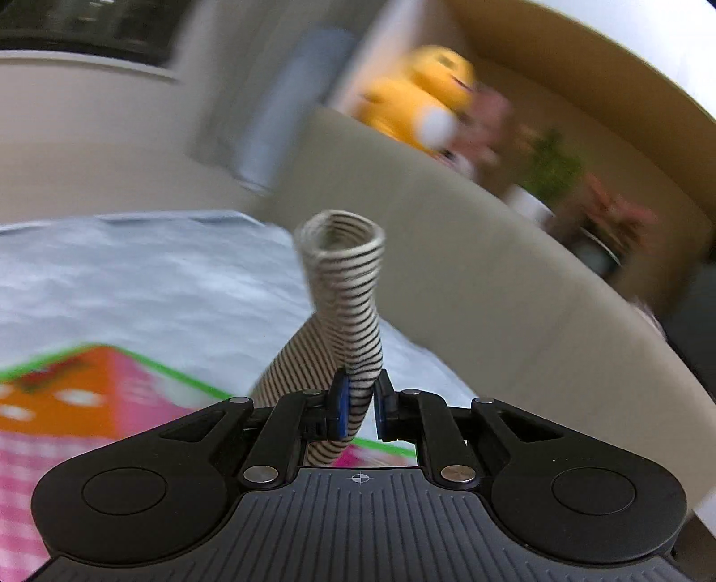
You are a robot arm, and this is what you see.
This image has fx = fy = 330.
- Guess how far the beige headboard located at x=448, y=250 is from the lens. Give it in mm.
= 618
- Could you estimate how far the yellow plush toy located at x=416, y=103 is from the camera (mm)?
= 756
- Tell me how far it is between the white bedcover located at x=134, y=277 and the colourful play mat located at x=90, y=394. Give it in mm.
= 216
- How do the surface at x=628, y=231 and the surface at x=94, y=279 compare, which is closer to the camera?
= surface at x=94, y=279
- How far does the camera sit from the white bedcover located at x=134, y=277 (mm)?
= 400
